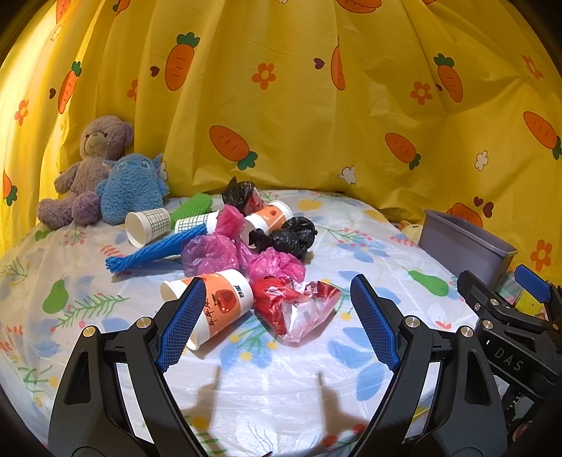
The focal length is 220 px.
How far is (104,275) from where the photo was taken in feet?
0.813

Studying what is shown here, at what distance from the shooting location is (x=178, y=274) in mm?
285

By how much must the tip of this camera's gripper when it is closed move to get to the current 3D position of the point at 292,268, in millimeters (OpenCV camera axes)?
(17, 20, 128)

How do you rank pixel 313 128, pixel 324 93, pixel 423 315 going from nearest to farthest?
pixel 423 315 < pixel 324 93 < pixel 313 128

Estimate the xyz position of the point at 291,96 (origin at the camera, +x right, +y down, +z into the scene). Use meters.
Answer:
(0.033, -0.332, 0.487)

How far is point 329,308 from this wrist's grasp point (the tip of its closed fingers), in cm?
11.3

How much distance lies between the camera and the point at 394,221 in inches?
27.90

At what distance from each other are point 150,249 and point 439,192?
0.852 metres

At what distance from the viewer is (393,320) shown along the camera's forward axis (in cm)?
7.3

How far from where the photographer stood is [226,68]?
1.537 feet

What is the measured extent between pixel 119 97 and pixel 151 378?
0.757 meters

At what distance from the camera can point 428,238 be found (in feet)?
1.251

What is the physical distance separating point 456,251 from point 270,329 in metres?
0.371

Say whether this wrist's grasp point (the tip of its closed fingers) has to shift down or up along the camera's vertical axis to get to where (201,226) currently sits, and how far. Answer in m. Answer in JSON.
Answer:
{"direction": "up", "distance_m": 0.032}

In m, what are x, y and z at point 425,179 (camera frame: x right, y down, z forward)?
(0.541, -0.164, 0.642)

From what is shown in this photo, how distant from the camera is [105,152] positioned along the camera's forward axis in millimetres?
452

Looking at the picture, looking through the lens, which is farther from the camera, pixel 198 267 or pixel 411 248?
pixel 411 248

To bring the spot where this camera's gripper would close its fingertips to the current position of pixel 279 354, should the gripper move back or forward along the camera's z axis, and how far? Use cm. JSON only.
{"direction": "forward", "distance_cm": 5.3}

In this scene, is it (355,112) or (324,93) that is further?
(355,112)

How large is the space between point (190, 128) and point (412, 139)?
68.9 cm

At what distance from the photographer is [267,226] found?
344mm

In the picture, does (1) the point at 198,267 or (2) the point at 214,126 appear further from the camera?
(2) the point at 214,126

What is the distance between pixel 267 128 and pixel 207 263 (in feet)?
1.449

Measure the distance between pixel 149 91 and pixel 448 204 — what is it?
0.992 m

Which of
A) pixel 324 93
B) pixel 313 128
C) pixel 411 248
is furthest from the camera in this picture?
pixel 313 128

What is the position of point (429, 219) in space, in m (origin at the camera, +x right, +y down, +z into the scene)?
(0.326, -0.009, 0.377)

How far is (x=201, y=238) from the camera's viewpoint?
0.275 metres
